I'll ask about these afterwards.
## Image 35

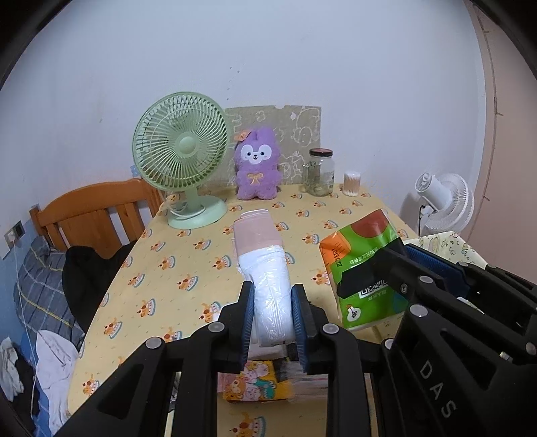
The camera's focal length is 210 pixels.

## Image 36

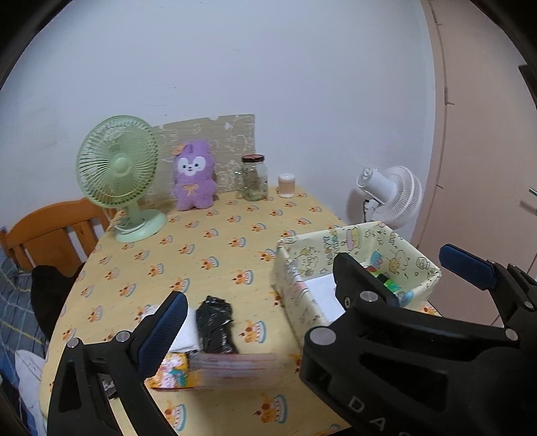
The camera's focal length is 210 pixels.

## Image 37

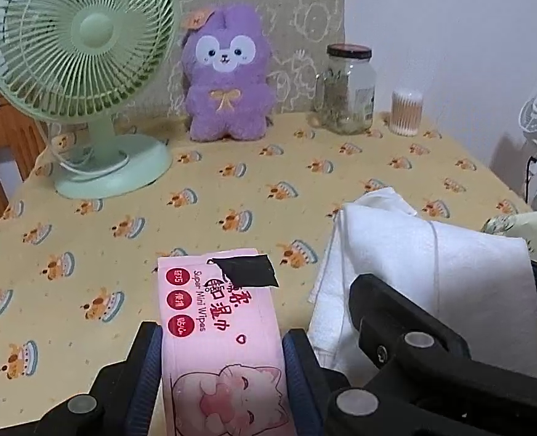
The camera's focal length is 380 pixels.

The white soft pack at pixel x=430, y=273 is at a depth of 11.6 cm.
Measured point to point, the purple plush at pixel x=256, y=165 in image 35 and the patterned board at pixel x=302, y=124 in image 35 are 22.4 cm apart.
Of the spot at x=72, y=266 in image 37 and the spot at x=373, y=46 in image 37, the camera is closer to the spot at x=72, y=266 in image 37.
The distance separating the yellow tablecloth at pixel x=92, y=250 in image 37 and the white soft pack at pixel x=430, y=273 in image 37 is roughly 33.9 cm.
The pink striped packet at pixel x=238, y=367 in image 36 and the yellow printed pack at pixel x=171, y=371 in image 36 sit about 8.4 cm from each other.
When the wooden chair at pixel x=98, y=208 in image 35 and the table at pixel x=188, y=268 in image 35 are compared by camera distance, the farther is the wooden chair.
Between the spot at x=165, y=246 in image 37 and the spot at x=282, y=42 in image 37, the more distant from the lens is the spot at x=282, y=42 in image 37.
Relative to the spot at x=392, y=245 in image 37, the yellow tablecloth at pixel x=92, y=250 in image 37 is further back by 24.0 cm.
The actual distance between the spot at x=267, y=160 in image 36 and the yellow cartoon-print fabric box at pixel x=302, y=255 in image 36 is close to 52.6 cm.
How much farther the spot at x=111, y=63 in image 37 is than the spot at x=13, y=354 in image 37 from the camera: 10.1 cm.
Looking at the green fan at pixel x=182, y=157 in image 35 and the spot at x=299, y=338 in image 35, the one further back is the green fan at pixel x=182, y=157 in image 35.
